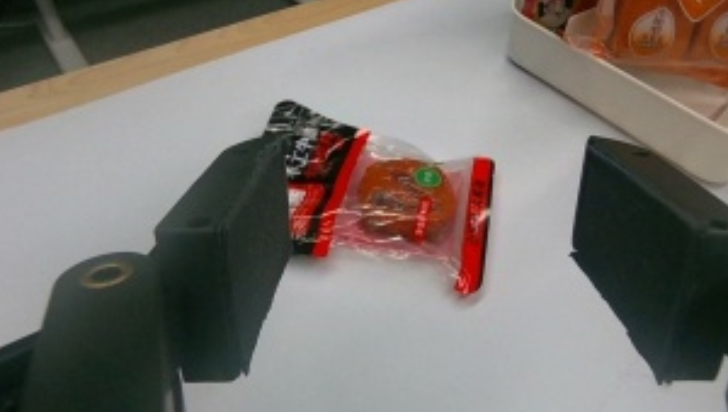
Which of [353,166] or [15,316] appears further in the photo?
[353,166]

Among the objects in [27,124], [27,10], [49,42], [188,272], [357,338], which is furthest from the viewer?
[27,10]

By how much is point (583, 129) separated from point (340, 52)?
0.704 feet

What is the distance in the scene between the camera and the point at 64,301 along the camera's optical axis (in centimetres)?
7.0

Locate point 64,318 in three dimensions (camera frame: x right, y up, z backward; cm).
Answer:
(-3.7, -1.4, -6.7)

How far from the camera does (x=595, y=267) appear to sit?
0.327 feet

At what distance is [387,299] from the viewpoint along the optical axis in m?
0.291

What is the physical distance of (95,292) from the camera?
0.236 feet

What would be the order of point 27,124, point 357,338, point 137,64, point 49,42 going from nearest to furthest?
point 357,338 → point 27,124 → point 137,64 → point 49,42

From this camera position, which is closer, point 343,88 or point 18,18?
point 343,88

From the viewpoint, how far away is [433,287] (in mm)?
298

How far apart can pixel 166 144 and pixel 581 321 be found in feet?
0.949

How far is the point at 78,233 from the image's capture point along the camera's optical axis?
1.026ft

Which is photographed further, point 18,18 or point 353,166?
point 18,18

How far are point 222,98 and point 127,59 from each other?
0.114 meters

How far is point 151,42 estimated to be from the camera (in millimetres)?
1625

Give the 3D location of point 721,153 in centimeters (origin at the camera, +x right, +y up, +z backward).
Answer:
(24.4, 3.5, -33.9)

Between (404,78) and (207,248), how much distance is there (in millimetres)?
382

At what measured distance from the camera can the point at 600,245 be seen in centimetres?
9.7

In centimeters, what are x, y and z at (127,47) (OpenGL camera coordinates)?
(-70.1, 47.5, -160.3)

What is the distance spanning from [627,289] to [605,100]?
348 millimetres

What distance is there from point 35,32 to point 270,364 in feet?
5.839

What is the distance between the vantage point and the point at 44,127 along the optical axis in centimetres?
37.6
